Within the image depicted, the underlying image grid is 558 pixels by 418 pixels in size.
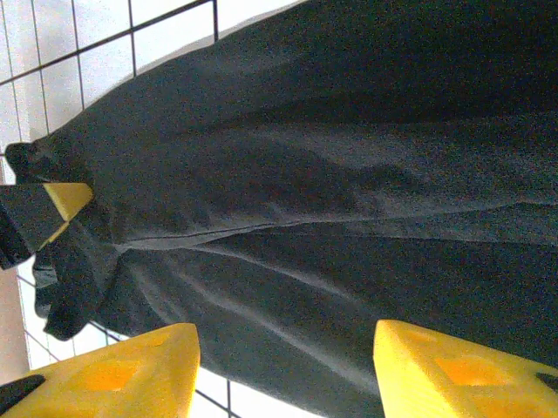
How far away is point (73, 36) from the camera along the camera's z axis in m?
0.338

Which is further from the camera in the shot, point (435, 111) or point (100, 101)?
point (100, 101)

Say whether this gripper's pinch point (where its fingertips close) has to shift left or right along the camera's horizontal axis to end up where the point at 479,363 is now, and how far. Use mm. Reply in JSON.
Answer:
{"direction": "right", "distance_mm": 38}

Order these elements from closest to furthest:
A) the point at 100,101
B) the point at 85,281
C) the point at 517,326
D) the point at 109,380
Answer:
the point at 109,380 → the point at 517,326 → the point at 100,101 → the point at 85,281

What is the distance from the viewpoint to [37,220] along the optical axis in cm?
27.8

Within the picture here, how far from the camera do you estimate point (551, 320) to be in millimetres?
132

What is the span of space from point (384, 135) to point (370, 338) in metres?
0.103

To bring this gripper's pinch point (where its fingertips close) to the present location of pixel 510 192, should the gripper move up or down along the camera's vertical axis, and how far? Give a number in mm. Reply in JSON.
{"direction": "up", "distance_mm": 42}

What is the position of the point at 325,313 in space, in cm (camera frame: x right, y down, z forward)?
(2.6, 5.6, 19.3)

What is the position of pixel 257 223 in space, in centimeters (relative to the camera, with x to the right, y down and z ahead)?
(-1.2, 0.6, 20.4)

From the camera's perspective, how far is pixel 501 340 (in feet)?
0.469

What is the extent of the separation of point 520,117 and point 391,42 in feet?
0.209

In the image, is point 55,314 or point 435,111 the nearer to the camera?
point 435,111

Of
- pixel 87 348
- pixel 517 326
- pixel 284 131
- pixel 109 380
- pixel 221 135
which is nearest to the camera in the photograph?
pixel 109 380

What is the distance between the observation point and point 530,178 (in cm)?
12.2

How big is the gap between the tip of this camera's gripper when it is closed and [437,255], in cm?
9.5

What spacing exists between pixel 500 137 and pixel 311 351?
0.472 ft

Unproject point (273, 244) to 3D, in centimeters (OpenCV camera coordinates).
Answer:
(-0.3, 2.0, 21.4)

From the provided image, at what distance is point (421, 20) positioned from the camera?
0.146 meters

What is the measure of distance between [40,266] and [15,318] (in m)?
0.291

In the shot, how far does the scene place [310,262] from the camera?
19.7 cm

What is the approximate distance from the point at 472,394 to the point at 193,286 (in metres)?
0.230

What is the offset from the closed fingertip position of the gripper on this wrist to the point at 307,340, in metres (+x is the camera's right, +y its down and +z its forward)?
(0.014, 0.039, 0.105)

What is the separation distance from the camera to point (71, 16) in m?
0.336

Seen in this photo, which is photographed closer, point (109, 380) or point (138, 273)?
point (109, 380)

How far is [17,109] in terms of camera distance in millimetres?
463

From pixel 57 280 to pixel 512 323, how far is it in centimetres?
44.7
